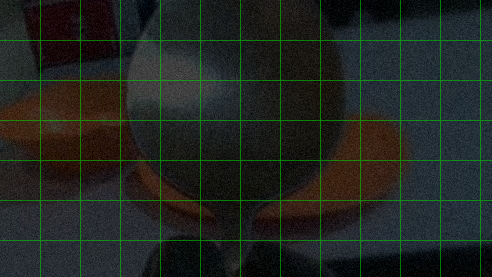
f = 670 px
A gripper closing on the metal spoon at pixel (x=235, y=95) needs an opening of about 44mm.
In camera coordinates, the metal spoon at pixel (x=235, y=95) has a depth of 126mm.
